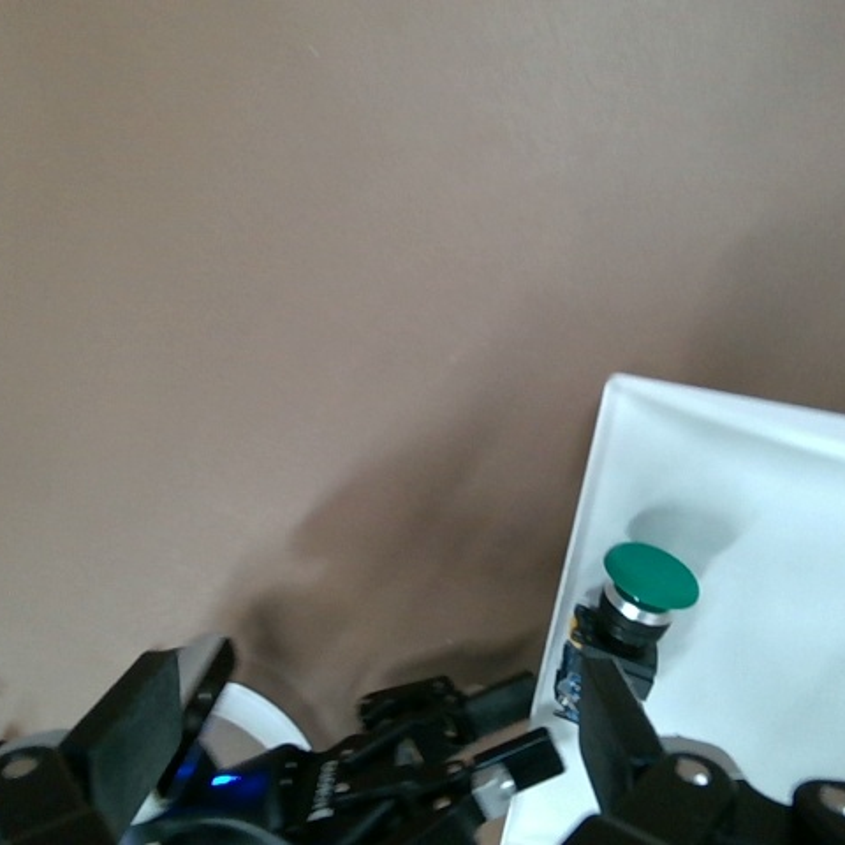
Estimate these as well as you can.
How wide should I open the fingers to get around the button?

1.4 inches.

